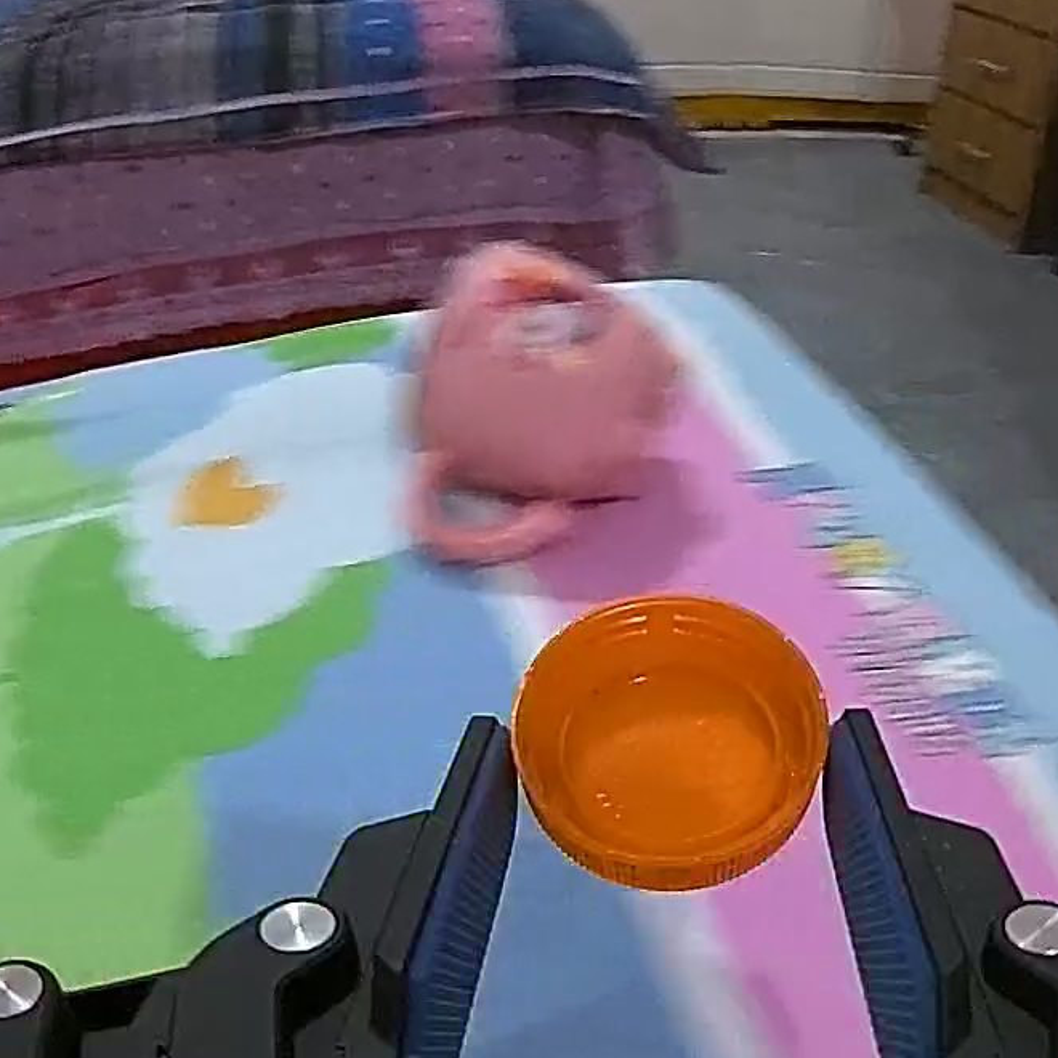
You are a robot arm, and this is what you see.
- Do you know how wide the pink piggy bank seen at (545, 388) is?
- 0.075 m
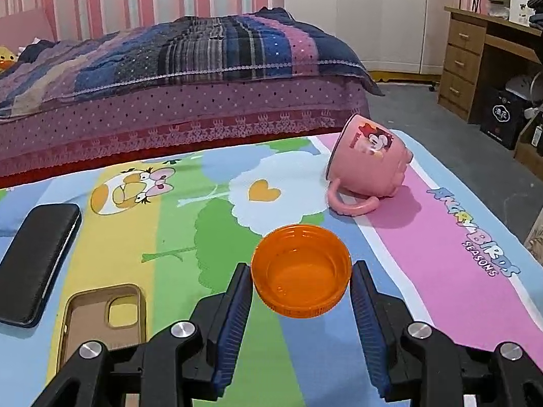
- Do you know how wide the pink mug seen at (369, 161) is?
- 0.077 m
